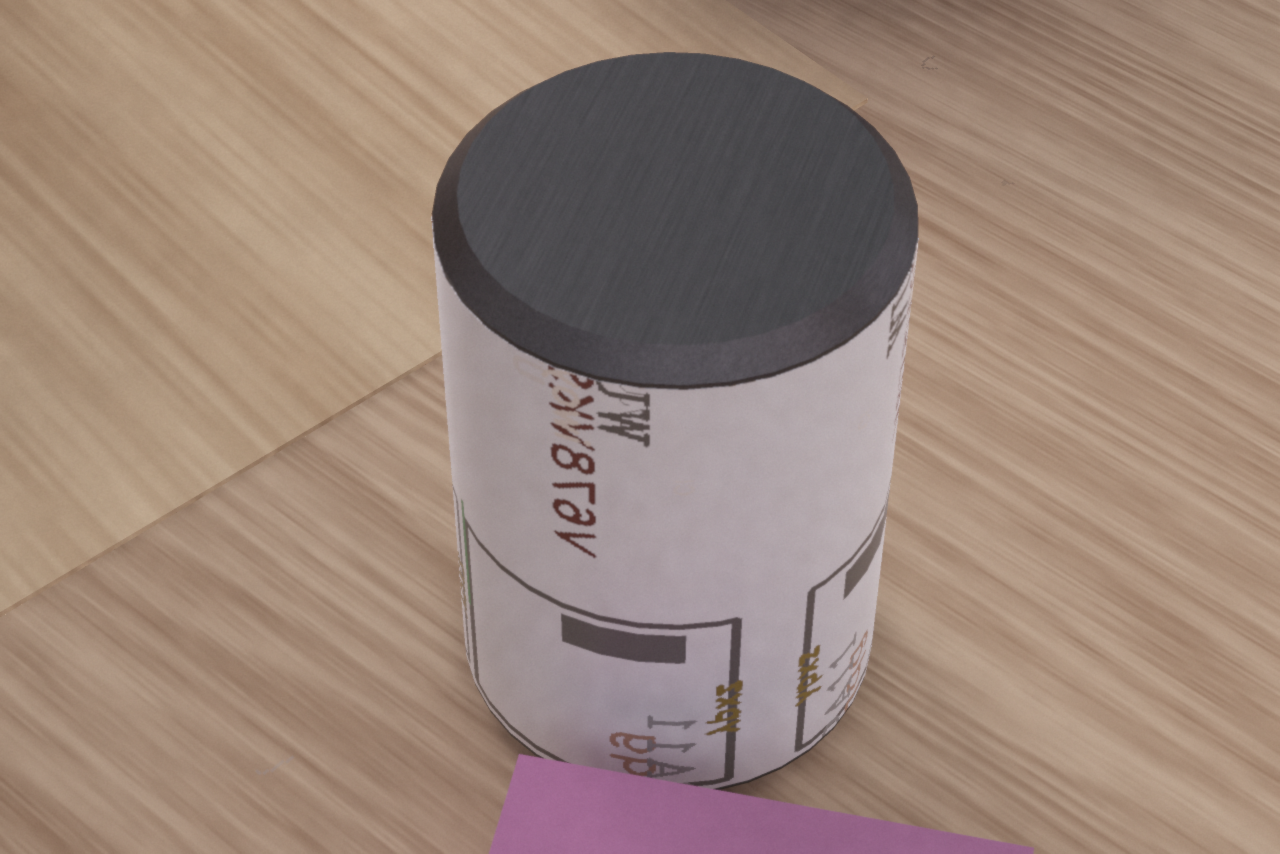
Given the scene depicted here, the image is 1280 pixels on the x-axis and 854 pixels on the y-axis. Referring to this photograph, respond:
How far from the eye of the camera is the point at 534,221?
1.211 feet

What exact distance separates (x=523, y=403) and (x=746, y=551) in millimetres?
43

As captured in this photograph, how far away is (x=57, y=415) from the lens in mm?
491

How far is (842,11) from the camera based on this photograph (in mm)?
581

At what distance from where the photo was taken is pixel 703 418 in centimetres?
35.7

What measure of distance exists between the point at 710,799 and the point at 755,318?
0.087 metres

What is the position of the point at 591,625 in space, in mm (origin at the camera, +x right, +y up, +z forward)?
(-8, -32, 396)

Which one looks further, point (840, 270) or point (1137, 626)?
point (1137, 626)

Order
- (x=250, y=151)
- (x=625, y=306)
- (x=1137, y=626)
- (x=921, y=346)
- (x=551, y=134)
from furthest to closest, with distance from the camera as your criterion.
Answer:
(x=250, y=151) > (x=921, y=346) > (x=1137, y=626) > (x=551, y=134) > (x=625, y=306)

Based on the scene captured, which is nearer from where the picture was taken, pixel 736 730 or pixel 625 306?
pixel 625 306

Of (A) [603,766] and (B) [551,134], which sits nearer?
(B) [551,134]

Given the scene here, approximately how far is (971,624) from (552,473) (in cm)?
11.6

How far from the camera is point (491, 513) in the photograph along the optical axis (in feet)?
1.291

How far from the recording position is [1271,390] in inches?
19.61

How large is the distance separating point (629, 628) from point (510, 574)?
2.2 centimetres

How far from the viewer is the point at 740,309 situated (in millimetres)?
357

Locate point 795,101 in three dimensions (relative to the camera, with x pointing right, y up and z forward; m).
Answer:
(0.024, 0.051, 0.388)

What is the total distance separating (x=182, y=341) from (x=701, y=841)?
0.569 ft

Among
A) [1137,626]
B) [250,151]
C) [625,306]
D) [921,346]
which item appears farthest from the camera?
[250,151]

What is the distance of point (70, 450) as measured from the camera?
1.589 ft

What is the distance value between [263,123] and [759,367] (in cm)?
23.0

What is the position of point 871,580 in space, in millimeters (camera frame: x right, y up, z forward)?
(39, -26, 419)

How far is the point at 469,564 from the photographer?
1.362 feet
